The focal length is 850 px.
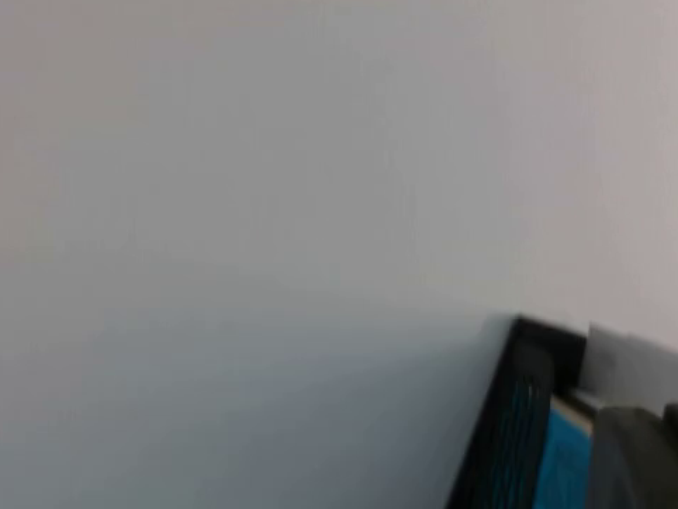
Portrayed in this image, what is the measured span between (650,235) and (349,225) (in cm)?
22.4

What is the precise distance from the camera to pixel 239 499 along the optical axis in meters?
0.611

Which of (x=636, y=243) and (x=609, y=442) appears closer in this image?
(x=609, y=442)

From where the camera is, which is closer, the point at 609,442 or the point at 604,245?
the point at 609,442

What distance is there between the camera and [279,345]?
59.1 centimetres

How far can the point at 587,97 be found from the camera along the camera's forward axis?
1.954ft

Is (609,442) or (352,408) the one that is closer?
(609,442)

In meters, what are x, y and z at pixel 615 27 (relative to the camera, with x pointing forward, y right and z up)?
(0.588, 0.188, 0.155)

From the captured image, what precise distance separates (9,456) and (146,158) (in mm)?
223

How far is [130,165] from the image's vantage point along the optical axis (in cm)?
55.2

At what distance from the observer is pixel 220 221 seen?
1.866 ft

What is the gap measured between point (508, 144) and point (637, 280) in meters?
0.146

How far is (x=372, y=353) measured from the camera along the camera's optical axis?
1.987 ft

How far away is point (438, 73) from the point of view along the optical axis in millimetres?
575

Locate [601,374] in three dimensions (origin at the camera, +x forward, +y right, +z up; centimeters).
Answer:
(56.7, 17.2, -7.9)

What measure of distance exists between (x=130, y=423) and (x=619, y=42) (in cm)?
42.4

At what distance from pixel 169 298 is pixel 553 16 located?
321 millimetres

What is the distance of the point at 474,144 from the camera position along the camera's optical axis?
0.588m

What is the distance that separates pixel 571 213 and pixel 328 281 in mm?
181

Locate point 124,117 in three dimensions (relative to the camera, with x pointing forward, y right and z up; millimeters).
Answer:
(546, -137, 88)

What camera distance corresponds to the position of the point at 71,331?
0.567 m
